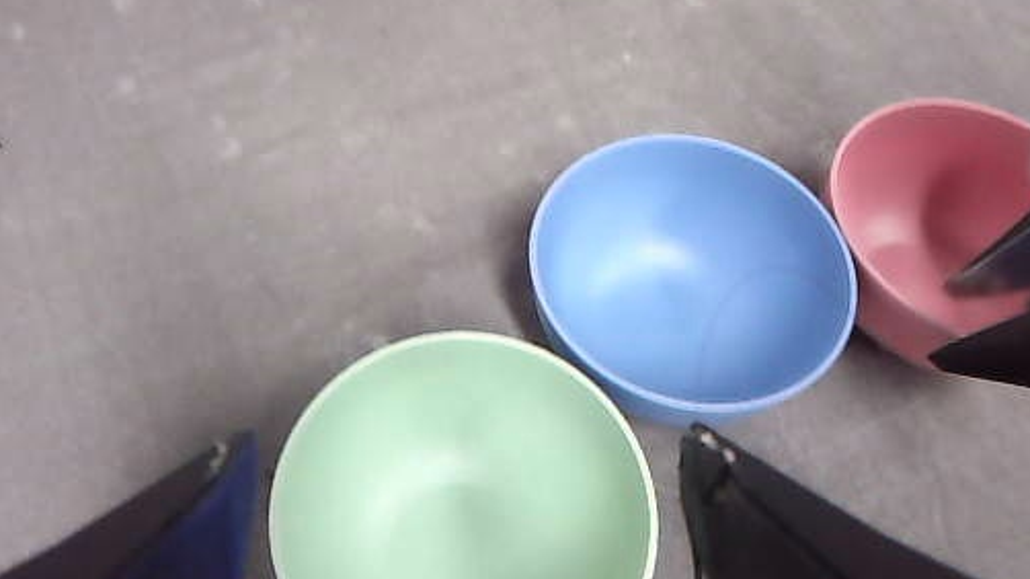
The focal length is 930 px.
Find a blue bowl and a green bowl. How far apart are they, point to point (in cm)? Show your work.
Blue bowl: at (694, 280), depth ≈ 49.5 cm
Green bowl: at (462, 510), depth ≈ 42.9 cm
Offset in the image plane ≈ 16.2 cm
Depth offset = 49.5 - 42.9 = 6.6 cm
Straight-line distance = √(offset in the image plane² + depth offset²) = √(16.2² + 6.6²) = 17.5 cm
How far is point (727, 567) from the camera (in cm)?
11.4
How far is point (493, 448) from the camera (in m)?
0.431
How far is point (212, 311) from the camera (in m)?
0.490
